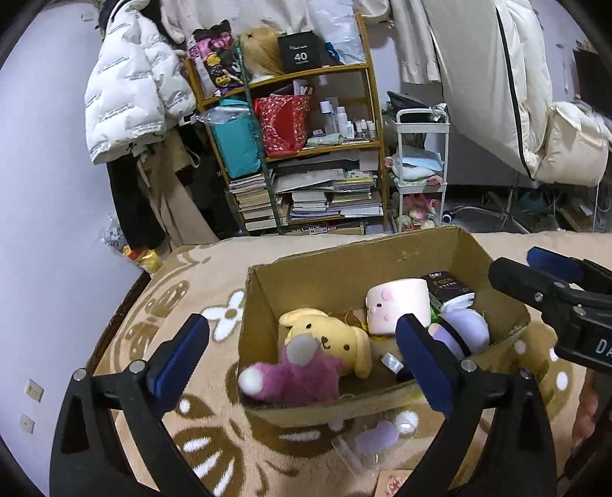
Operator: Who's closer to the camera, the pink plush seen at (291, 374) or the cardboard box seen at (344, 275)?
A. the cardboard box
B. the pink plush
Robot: B. the pink plush
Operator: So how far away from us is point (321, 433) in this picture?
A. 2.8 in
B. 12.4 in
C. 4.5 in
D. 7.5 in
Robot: D. 7.5 in
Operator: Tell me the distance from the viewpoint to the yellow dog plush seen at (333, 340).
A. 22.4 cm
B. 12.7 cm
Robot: A. 22.4 cm
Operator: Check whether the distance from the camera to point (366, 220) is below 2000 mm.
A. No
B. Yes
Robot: B. Yes
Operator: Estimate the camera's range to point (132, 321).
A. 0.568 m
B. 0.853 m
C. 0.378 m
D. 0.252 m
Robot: C. 0.378 m
